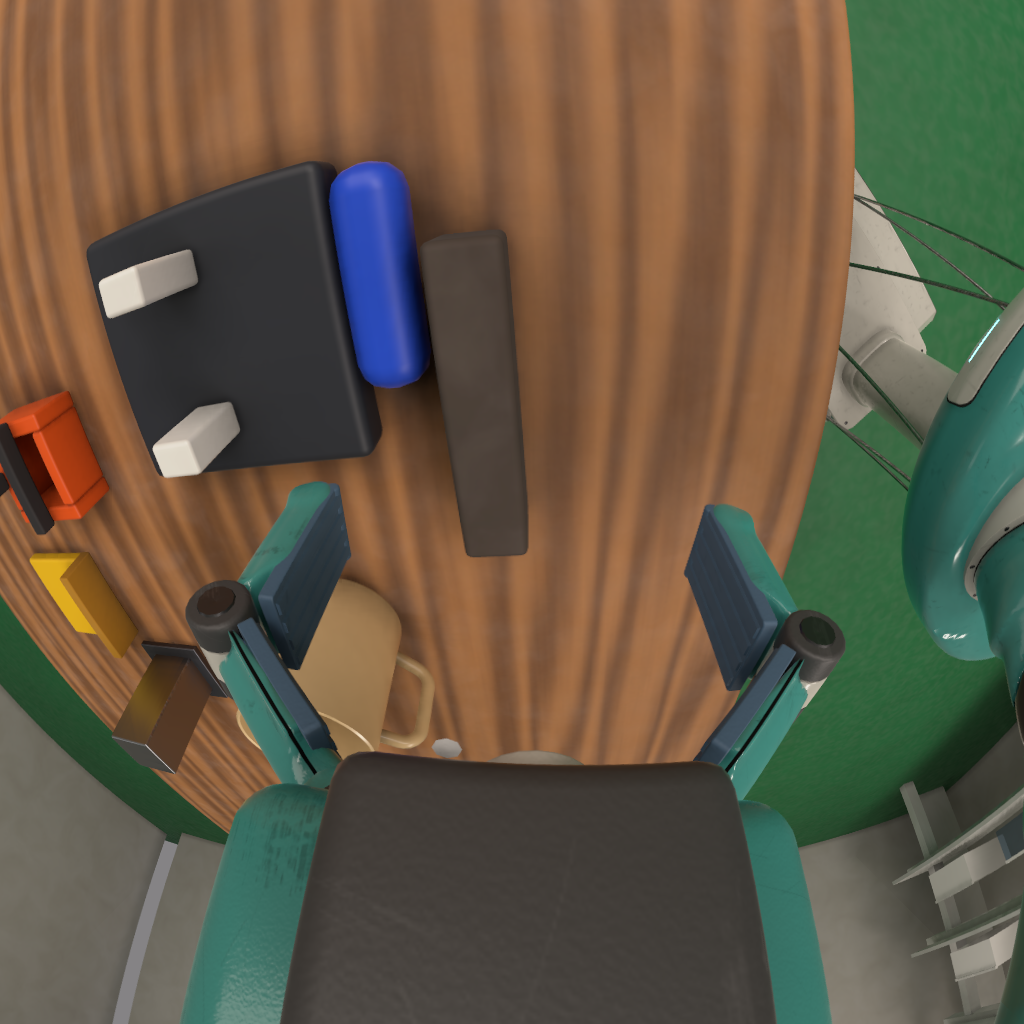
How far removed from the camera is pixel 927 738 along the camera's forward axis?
232.5 cm

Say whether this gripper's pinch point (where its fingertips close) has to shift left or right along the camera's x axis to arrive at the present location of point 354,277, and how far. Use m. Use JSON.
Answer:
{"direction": "left", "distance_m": 0.083}

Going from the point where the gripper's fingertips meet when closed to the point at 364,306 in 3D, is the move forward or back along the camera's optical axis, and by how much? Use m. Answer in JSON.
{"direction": "forward", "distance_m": 0.105}

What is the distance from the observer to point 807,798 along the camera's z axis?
104.67 inches

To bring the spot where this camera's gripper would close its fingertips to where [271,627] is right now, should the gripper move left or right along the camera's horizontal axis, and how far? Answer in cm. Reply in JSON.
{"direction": "left", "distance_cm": 5.3}

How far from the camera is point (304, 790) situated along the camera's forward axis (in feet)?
0.168

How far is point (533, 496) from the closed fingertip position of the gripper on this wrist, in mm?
220

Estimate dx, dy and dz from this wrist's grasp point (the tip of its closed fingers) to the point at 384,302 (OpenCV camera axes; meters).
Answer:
(-0.068, -0.112, 0.104)

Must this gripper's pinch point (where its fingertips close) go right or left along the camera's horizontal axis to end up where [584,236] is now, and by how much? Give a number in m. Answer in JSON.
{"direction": "right", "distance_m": 0.038}

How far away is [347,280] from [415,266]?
36mm

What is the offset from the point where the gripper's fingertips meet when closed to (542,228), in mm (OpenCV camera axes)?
(15, -162, 117)

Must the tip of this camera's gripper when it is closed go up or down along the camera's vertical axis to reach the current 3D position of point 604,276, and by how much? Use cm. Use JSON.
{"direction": "up", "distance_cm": 14.0}

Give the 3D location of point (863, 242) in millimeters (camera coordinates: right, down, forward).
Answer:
(674, -517, 717)

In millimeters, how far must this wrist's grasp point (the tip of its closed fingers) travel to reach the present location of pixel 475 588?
279

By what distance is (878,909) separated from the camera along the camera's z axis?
2.686 meters

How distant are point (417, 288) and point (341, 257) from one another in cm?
4.4

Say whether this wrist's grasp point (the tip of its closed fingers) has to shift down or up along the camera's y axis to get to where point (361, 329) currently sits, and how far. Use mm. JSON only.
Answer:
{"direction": "up", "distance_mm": 101}

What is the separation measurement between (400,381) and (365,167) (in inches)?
4.67

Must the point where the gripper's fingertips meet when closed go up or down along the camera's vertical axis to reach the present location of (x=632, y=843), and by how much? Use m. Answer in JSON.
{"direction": "down", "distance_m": 0.018}

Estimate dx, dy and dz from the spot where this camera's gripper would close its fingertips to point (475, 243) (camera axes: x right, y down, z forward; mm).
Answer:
(-19, -128, 75)
